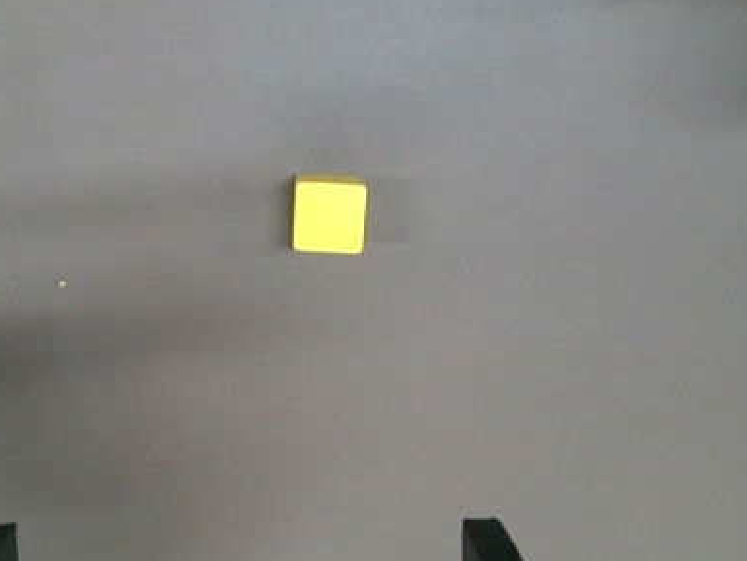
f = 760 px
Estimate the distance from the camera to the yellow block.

Depth: 0.524 m.

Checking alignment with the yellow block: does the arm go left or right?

I'm going with right.

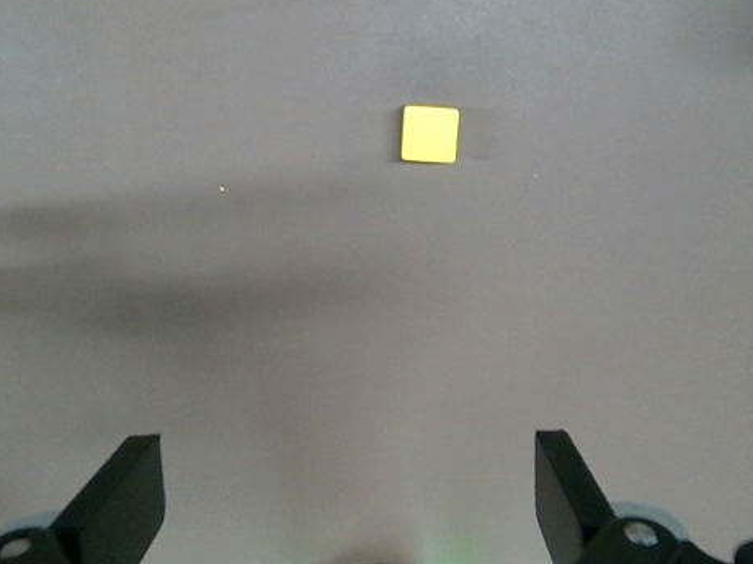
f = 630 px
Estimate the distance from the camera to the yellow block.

Depth: 0.572 m.

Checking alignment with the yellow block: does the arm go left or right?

I'm going with right.

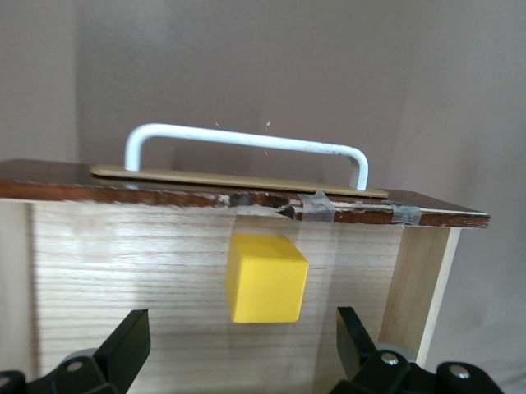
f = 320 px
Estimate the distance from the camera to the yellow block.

Depth: 0.200 m.

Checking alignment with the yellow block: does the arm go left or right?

I'm going with right.

